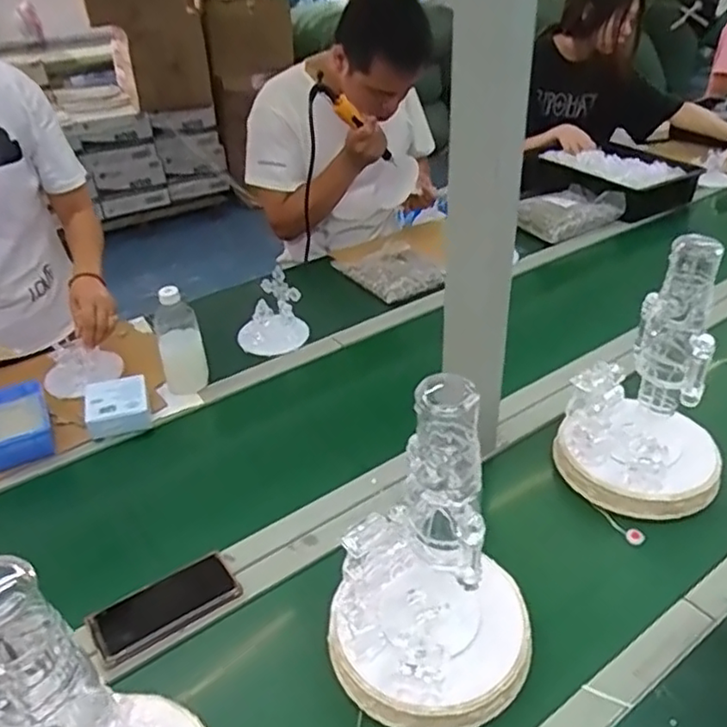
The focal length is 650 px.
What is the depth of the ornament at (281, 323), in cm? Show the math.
Edges: (276, 265), (275, 356)
True size across the view ≈ 16.4 cm
Size in pixels = √((276 - 275)² + (356 - 265)²) = 91 px
Depth = focal length · true size / size in pixels = 650 · 16.4 / 91 = 117.1 cm
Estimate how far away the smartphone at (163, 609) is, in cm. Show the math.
Edges: (96, 644), (230, 573)
True size across the view ≈ 17.3 cm
Size in pixels = √((230 - 96)² + (644 - 573)²) = 152 px
Depth = focal length · true size / size in pixels = 650 · 17.3 / 152 = 74.0 cm
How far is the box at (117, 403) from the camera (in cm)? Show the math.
Edges: (84, 414), (149, 402)
True size across the view ≈ 10.2 cm
Size in pixels = √((149 - 84)² + (414 - 402)²) = 66 px
Depth = focal length · true size / size in pixels = 650 · 10.2 / 66 = 100.5 cm
